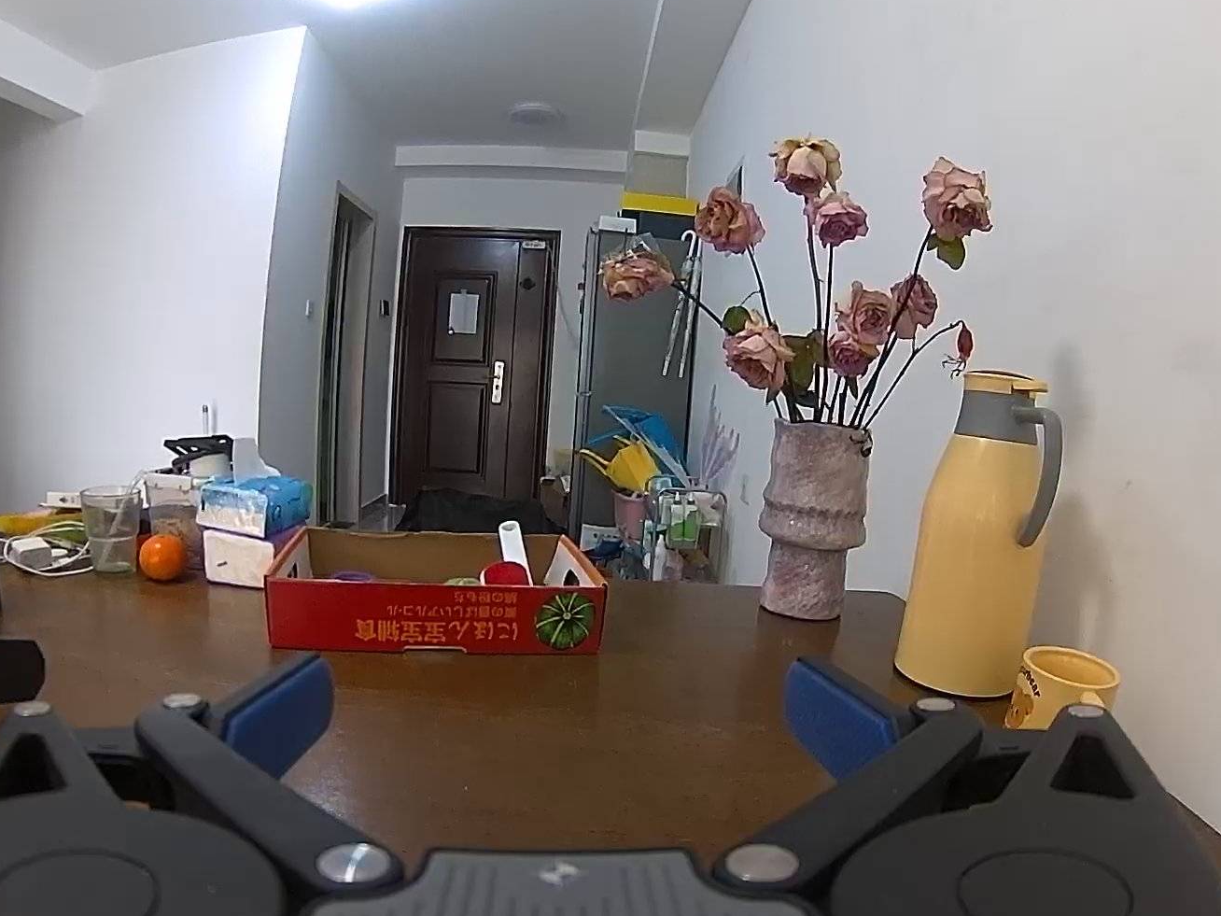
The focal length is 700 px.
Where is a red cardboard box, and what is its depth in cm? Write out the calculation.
Position in the image: (432, 616)
Edge pixels: (263, 589), (607, 589)
Span in pixels = 607 - 263 = 344 px
Real span ≈ 32.8 cm
Depth = focal length * real span / span in pixels = 700 * 32.8 / 344 = 66.7 cm
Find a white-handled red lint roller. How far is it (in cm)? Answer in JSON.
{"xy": [508, 558], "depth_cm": 79.4}
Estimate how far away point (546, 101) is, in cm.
368.4
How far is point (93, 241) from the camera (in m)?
2.778
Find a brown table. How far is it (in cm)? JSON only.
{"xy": [652, 662], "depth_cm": 66.8}
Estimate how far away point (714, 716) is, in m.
0.553
